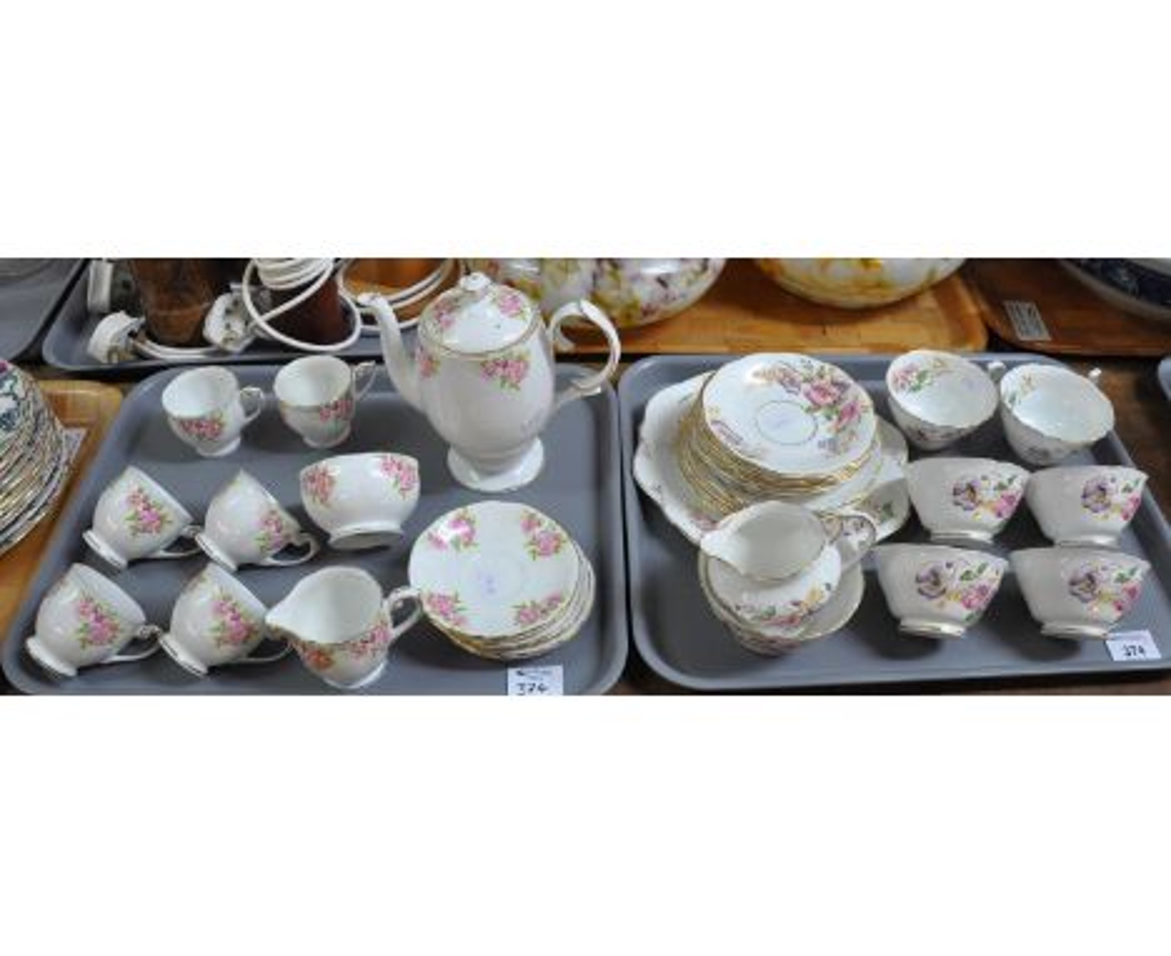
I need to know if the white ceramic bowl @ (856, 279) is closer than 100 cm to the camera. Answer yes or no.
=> No.
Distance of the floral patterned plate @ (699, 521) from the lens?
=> 116.5 cm from the camera.
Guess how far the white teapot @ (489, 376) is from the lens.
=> It's about 109.0 cm away.
